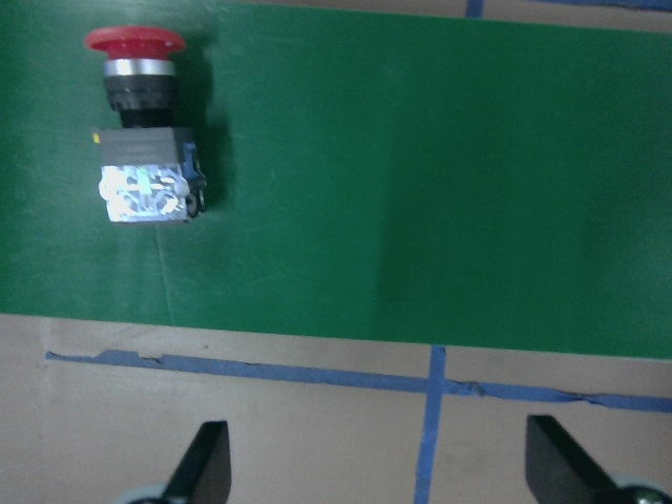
Q: how far away is the spot at (516,407) from the camera in this shot
Use a full sentence.
A: From where the picture was taken, the spot at (516,407) is about 31.4 cm away.
Q: Please tell me the depth of the spot at (653,223) as seen from the camera. Use a full sentence.
A: From the lens, the spot at (653,223) is about 22.8 cm away.
Q: what depth is the spot at (268,351) at
Tell me briefly.
A: The camera depth at the spot at (268,351) is 31.2 cm.
Q: How far away does the spot at (314,330) sit from the point where this was shot? Use a full sentence.
A: The distance between the lens and the spot at (314,330) is 23.3 cm.
Q: How much distance separates the camera from the spot at (602,86)? Use a full sentence.
A: Looking through the camera, the spot at (602,86) is about 22.0 cm away.
Q: What is the distance between the camera and the spot at (549,149)? Use a full sentence.
A: Looking through the camera, the spot at (549,149) is about 22.5 cm away.
Q: what depth is the spot at (552,259) at
Use a full sentence.
A: The spot at (552,259) has a depth from the camera of 23.0 cm.
Q: What's the length of the vector from the spot at (314,330) to the spot at (549,149)? Use a full sentence.
A: The direct distance between the spot at (314,330) and the spot at (549,149) works out to 13.8 cm.
